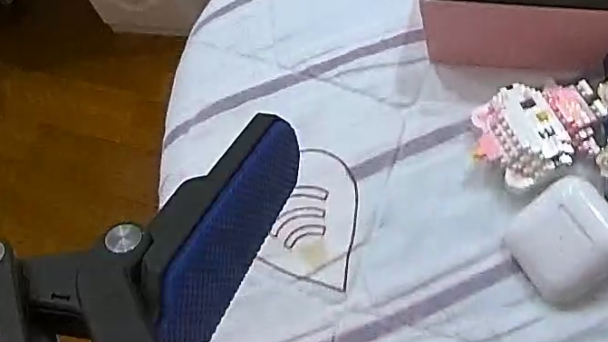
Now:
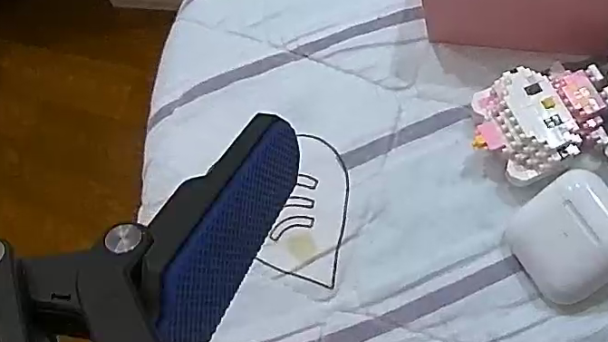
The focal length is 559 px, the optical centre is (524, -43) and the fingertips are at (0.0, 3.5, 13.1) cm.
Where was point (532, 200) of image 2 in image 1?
[529, 206]
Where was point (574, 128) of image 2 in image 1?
[567, 139]
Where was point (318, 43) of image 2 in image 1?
[325, 65]
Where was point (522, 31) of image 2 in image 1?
[517, 50]
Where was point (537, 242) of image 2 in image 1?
[535, 245]
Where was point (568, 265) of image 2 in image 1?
[564, 265]
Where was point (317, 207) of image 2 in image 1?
[328, 216]
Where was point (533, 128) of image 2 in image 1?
[528, 139]
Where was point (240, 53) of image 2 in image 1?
[251, 75]
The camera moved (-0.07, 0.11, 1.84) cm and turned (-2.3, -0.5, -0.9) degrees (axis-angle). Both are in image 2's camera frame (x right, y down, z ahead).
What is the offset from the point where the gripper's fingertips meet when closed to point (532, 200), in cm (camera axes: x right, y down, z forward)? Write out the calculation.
In image 1: (529, 206)
Lens distortion: too large to triangulate
Estimated depth ≈ 19.4 cm
Right of the camera ≈ 0.3 cm
Down from the camera ≈ 9.0 cm
Offset = (right, down, depth) − fingertips = (0.3, 9.0, 19.4) − (0.0, 3.5, 13.1) = (0.3, 5.5, 6.3) cm
If I closed now, would that point be between the fingertips? no
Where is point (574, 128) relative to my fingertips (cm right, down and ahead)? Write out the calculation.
In image 1: (567, 139)
Lens distortion: too large to triangulate
Estimated depth ≈ 21.1 cm
Right of the camera ≈ 2.0 cm
Down from the camera ≈ 6.7 cm
Offset = (right, down, depth) − fingertips = (2.0, 6.7, 21.1) − (0.0, 3.5, 13.1) = (2.0, 3.2, 8.0) cm
If I closed now, would that point be between the fingertips? no
